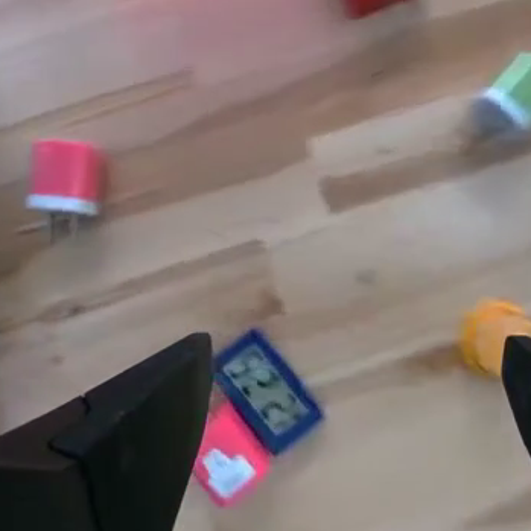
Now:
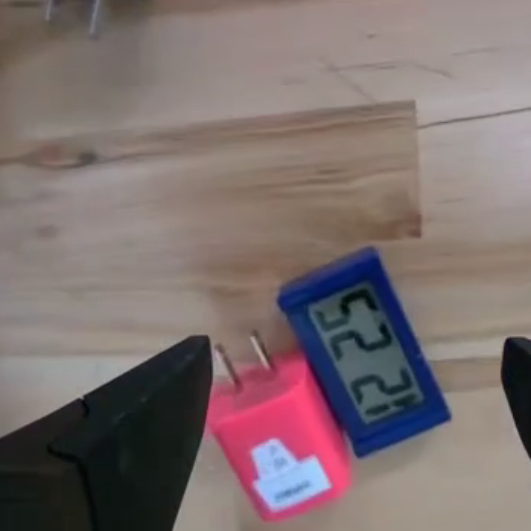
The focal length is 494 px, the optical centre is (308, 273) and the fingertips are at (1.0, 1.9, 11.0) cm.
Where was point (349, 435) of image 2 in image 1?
[263, 442]
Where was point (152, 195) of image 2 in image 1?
[120, 323]
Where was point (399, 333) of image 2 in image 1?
[282, 373]
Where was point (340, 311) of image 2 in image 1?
[242, 366]
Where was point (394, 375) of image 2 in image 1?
[285, 399]
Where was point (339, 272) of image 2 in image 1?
[237, 343]
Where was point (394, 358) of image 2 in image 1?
[283, 388]
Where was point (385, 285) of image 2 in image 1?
[266, 346]
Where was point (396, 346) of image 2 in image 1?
[282, 381]
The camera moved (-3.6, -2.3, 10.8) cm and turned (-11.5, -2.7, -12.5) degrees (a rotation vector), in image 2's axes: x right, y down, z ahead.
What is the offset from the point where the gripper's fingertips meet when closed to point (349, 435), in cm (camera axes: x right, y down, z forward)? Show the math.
In image 1: (263, 442)
Lens distortion: small
With the camera's turn undone = (263, 442) rotated by (11.5, 2.7, 12.5) degrees = (264, 327)
Shift in y = 327 − 435 = -108 px
Pixels from centre = 327 − 273 = 54 px
Depth = (focal length × move down − pixels from centre × move ahead) ÷ shift = (494 × (-2.3) − 54 × 10.8) ÷ (-108) = (-1136.2 − 583.2) ÷ (-108) = -1719.4 ÷ (-108) = 15.9 cm
Right of the camera = (x − centre x) × depth ÷ focal length = (349 − 308) × 15.9 ÷ 494 = 1.3 cm
Down from the camera = (y − centre y) × depth ÷ focal length = (435 − 273) × 15.9 ÷ 494 = 5.2 cm
From the fingertips = (right, down, depth) − fingertips = (1.3, 5.2, 15.9) − (1.0, 1.9, 11.0) = (0.3, 3.3, 4.9) cm
Between the fingers? no
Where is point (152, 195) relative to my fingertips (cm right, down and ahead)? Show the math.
In image 1: (120, 323)
Lens distortion: small, but the parallax is too slight for a reliable depth
Estimated depth ≈ 16.3 cm
Right of the camera = (x − centre x) × depth ÷ focal length = (152 − 308) × 16.3 ÷ 494 = -5.1 cm
Down from the camera = (y − centre y) × depth ÷ focal length = (195 − 273) × 16.3 ÷ 494 = -2.6 cm
From the fingertips = (right, down, depth) − fingertips = (-5.1, -2.6, 16.3) − (1.0, 1.9, 11.0) = (-6.1, -4.5, 5.3) cm
Between the fingers? no
